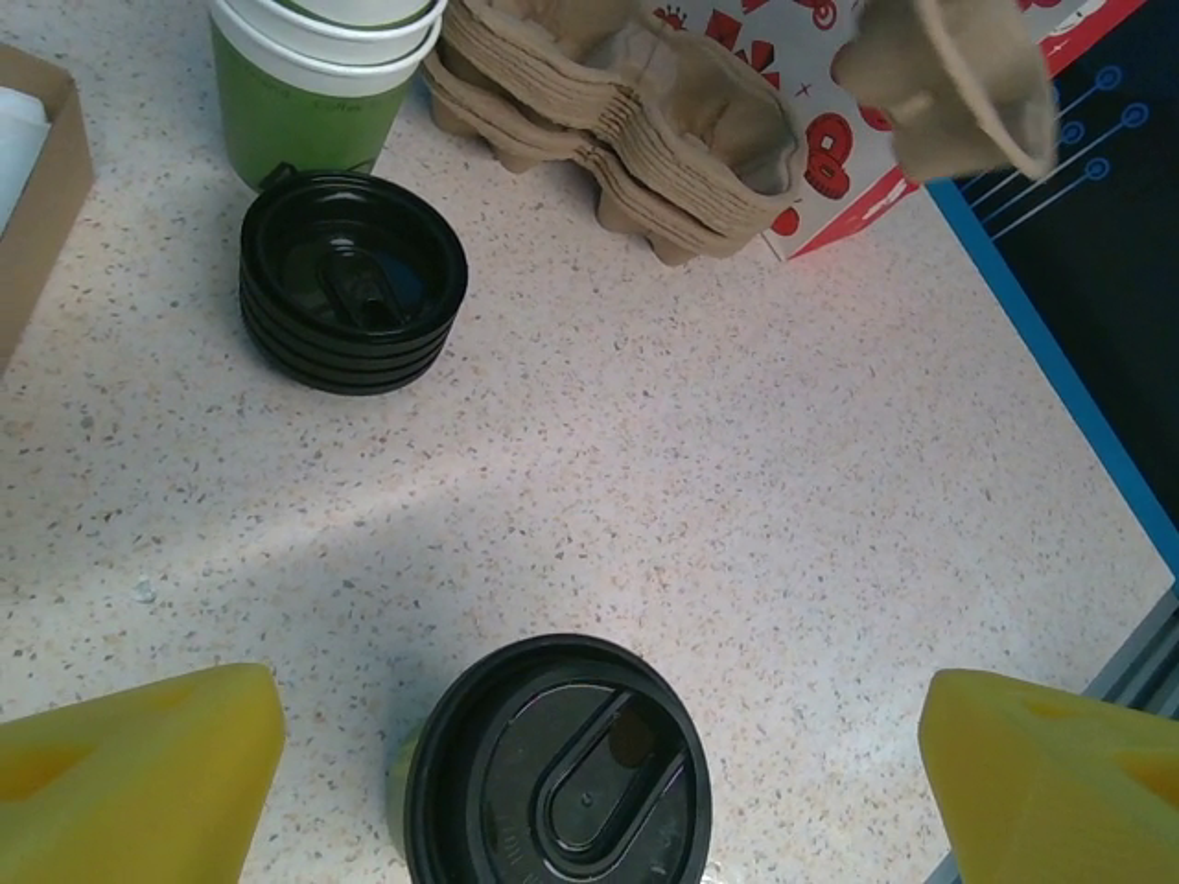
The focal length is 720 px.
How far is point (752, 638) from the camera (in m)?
0.37
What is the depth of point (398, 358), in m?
0.29
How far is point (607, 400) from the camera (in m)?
0.39
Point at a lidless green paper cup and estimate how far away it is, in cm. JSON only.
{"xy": [297, 111], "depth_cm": 27.7}
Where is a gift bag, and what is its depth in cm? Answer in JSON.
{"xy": [793, 37], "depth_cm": 43.5}
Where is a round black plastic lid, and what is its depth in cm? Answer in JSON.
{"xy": [345, 253], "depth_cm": 30.7}
